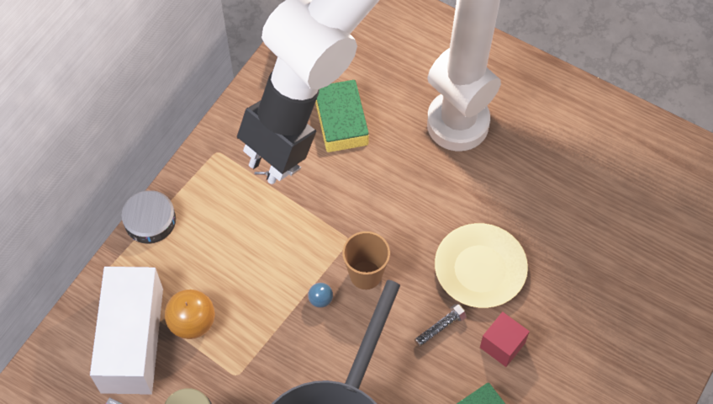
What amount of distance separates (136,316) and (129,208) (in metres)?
0.218

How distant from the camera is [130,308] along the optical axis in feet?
5.877

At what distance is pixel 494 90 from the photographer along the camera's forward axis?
6.290ft

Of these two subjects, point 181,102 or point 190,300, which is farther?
point 181,102

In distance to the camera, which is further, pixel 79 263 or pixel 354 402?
pixel 79 263

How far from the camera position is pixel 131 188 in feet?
8.852

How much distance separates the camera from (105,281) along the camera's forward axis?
1.812m

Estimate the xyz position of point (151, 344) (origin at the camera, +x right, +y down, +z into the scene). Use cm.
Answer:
(-31.3, 21.8, 180.4)

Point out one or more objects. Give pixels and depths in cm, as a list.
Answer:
- bolt (441,324): 184.8 cm
- box (127,331): 177.4 cm

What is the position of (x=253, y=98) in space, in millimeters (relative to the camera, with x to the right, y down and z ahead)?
(-180, -182, 2068)

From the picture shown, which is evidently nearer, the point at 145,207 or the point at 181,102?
the point at 145,207

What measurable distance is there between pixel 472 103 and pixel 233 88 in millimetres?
447

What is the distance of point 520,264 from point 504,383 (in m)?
0.198

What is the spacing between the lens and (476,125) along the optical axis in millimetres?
2000

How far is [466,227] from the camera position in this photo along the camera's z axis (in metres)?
1.928

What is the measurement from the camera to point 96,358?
1.754m

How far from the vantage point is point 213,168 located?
2.001 meters

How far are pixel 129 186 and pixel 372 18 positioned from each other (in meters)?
0.820
